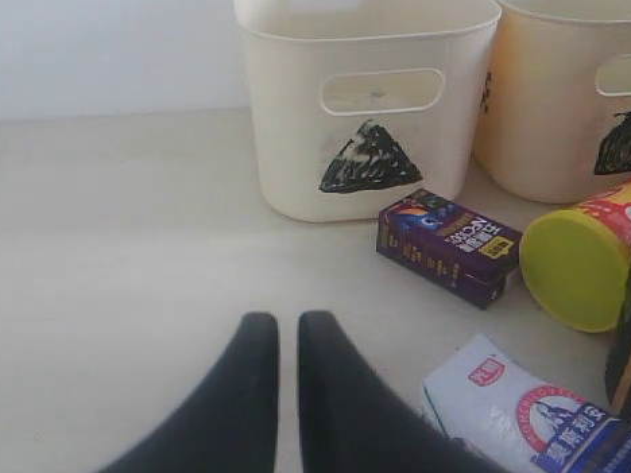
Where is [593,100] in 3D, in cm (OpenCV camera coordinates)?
(18.2, -9.0, 44.3)

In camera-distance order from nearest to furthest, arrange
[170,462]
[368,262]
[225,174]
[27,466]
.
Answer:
[170,462] < [27,466] < [368,262] < [225,174]

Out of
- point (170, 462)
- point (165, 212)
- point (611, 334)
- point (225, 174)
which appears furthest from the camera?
point (225, 174)

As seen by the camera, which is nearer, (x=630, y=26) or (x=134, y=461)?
(x=134, y=461)

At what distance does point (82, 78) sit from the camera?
632 millimetres

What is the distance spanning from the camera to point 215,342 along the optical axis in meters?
0.382

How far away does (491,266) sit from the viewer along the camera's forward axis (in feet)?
1.276

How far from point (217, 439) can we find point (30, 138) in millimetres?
611

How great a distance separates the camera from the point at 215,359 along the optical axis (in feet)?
1.220

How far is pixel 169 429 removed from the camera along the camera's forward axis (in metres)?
0.077

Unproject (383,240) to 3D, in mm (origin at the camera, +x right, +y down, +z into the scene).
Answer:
(45, 3, 445)

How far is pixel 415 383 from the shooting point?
1.171 feet

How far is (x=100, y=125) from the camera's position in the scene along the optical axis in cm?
63.7

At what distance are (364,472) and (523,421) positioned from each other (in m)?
0.229

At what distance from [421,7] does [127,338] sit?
15.09 inches

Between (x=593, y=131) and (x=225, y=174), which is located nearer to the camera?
(x=593, y=131)

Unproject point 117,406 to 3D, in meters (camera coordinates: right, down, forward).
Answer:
(-0.102, 0.087, 0.344)

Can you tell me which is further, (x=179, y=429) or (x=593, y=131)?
(x=593, y=131)

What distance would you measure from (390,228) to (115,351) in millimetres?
186

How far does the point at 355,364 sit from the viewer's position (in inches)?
3.75

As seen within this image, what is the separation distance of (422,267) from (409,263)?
0.035 ft

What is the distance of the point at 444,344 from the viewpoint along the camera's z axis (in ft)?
1.252

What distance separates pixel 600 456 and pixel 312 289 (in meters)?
0.204
